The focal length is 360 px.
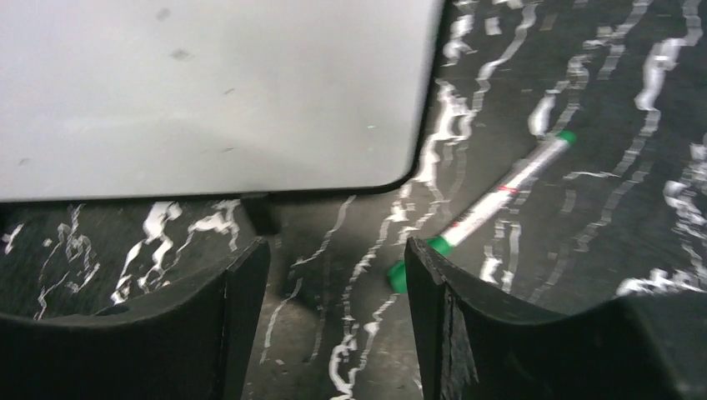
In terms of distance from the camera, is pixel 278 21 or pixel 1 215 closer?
pixel 278 21

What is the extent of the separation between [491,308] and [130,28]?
0.434 feet

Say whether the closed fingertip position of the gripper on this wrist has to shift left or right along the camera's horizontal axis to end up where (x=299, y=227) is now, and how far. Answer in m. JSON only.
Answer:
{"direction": "left", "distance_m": 0.024}

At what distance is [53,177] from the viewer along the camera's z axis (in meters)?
0.168

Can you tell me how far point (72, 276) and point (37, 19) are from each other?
0.500 ft

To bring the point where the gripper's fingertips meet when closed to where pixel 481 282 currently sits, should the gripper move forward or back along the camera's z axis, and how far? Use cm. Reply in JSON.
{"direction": "back", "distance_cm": 5.3}

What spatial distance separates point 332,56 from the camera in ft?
0.413

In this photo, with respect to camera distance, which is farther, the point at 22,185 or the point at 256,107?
the point at 22,185

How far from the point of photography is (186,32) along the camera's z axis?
11.6cm

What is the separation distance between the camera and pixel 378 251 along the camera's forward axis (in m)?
0.216

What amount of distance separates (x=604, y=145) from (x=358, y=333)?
7.61 inches

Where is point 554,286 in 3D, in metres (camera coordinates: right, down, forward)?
(0.123, 0.051, 0.221)

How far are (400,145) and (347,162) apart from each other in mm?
26

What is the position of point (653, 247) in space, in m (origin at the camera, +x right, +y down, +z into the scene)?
(0.189, 0.028, 0.225)

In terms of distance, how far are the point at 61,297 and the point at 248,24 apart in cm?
19.7

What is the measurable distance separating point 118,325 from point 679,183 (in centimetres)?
30.0

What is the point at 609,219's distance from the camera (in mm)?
224

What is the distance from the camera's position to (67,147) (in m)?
0.153

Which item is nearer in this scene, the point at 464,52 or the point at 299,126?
the point at 299,126

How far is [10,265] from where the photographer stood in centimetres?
20.5

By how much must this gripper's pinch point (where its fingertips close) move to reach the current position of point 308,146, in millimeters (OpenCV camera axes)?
(-12, -43, 12)

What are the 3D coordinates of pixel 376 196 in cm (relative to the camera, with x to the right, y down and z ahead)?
(1.3, -0.5, 21.7)

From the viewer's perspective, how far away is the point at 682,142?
9.01 inches

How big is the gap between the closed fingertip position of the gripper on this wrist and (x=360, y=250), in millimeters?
68

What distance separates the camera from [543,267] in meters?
0.221

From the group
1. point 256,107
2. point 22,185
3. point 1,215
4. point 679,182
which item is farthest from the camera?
point 679,182

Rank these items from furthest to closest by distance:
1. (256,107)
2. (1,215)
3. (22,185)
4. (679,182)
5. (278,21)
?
(679,182) > (1,215) > (22,185) > (256,107) > (278,21)
